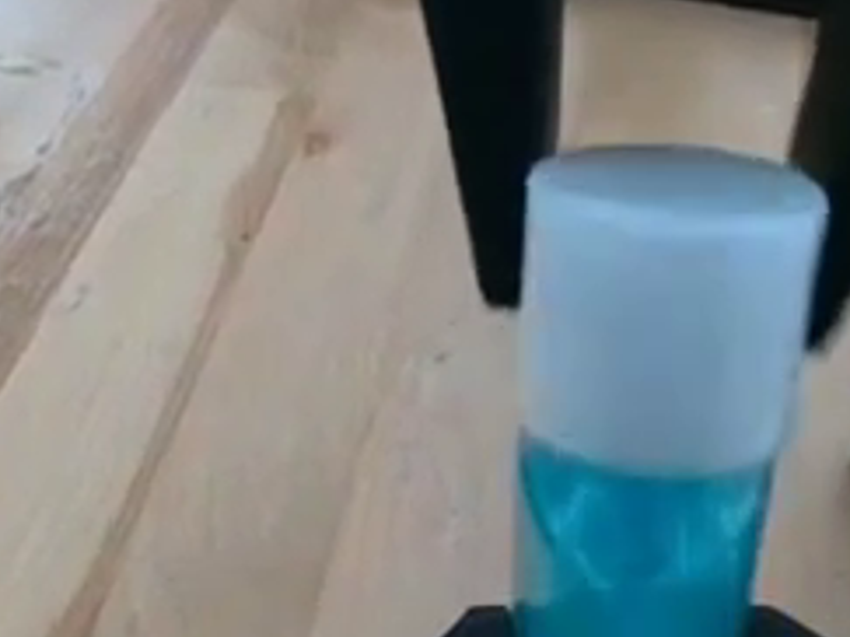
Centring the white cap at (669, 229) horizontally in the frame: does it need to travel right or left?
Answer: left
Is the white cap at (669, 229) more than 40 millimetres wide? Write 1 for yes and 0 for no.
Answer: 0
